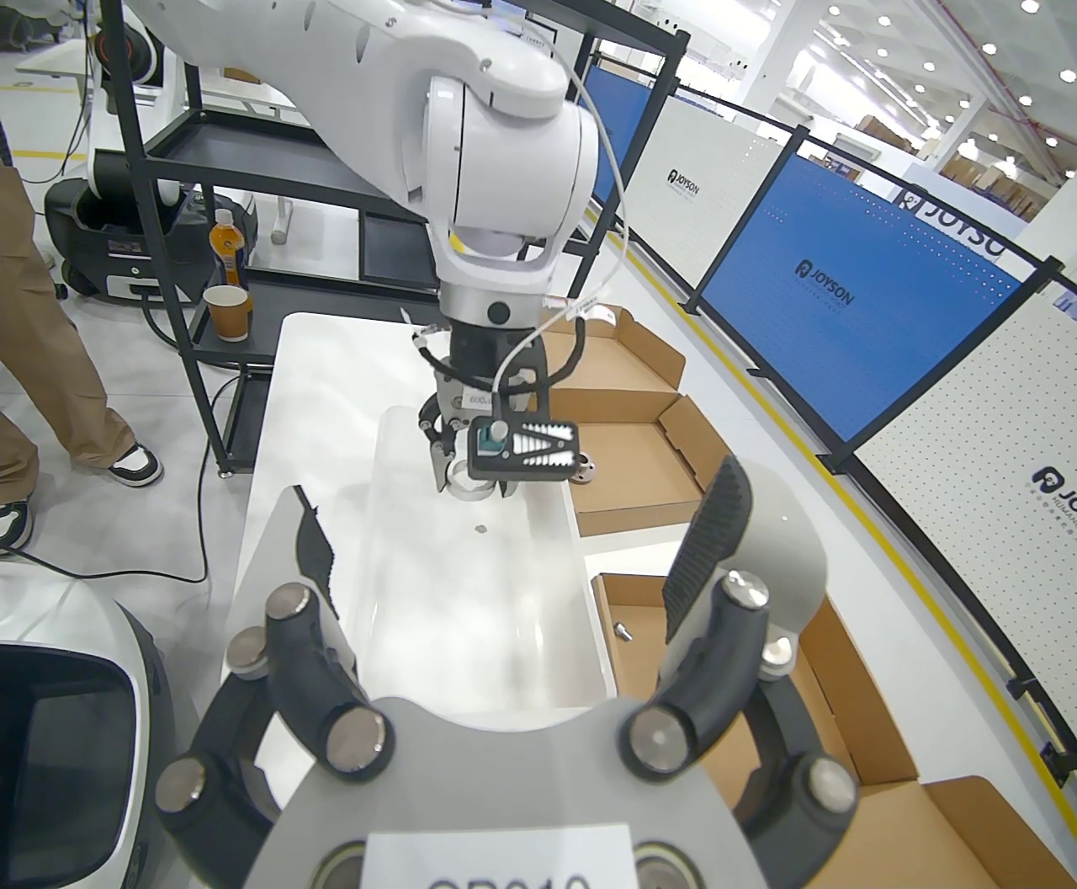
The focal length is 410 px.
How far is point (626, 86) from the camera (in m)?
2.829
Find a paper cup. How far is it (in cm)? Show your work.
Location: (225, 300)
Edges: (225, 284), (227, 341)
Span in pixels = sqrt((227 - 225)**2 + (341 - 284)**2) = 57 px
Actual span ~ 10.9 cm
Distance from the camera = focal length * actual span / span in pixels = 410 * 10.9 / 57 = 78.4 cm
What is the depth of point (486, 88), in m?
0.202
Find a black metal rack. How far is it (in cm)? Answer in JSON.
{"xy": [230, 149], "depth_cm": 66.0}
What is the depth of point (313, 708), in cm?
6.2
